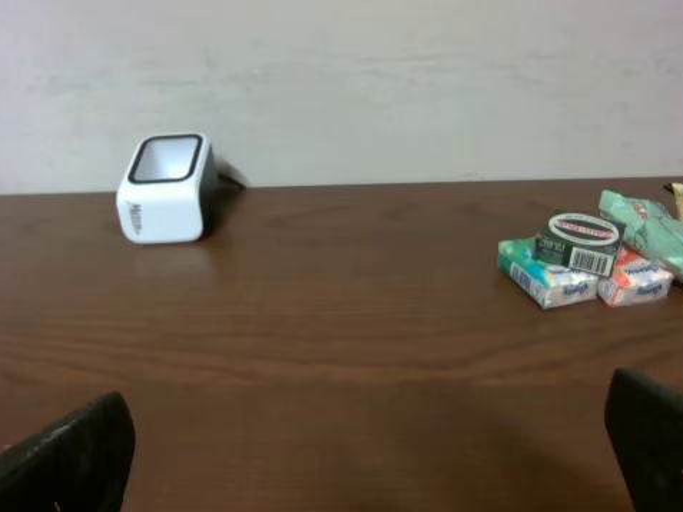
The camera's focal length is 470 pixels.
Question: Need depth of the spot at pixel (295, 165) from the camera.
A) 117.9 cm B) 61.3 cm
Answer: B) 61.3 cm

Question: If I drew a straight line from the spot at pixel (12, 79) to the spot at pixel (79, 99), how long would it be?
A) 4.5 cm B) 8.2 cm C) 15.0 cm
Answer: B) 8.2 cm

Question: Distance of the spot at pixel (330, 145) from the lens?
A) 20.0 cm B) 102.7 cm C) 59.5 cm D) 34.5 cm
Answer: C) 59.5 cm

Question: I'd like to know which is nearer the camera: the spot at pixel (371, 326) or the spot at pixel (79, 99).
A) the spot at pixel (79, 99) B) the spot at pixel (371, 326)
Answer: B) the spot at pixel (371, 326)

